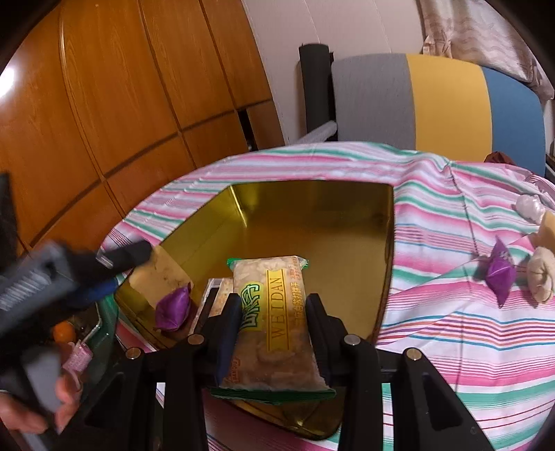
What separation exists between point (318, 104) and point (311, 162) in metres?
0.719

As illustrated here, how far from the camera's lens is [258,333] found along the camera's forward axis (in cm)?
10.1

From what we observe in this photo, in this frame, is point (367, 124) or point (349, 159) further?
point (367, 124)

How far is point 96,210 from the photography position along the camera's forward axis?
0.550m

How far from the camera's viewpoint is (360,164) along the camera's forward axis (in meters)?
0.403

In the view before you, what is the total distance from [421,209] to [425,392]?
0.273 m

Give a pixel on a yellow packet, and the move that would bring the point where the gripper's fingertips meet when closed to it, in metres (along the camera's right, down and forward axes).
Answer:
(160, 273), offset (-0.128, -0.001, 0.085)

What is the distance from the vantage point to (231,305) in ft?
0.340

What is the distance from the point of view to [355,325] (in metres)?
0.170

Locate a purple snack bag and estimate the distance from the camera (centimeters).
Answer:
(173,308), 19.0 centimeters

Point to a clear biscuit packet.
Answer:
[273,312]

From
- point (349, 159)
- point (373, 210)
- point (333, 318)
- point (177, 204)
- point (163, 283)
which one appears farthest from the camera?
point (177, 204)

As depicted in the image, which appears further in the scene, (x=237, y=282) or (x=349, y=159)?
(x=349, y=159)

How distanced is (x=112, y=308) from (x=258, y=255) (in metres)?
0.277

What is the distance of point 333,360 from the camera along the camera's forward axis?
6.8 centimetres

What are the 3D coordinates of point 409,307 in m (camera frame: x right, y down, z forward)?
(0.123, 0.058, 0.156)

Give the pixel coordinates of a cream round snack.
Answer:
(541,277)

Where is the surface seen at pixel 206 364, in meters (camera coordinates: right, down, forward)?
(-0.025, 0.045, 0.067)

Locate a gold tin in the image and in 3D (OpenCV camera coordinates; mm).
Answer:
(312, 222), at (57, -29, 303)

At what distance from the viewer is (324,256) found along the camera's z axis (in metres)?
0.246

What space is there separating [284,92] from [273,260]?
1.407 meters

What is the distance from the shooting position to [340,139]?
2.927 feet
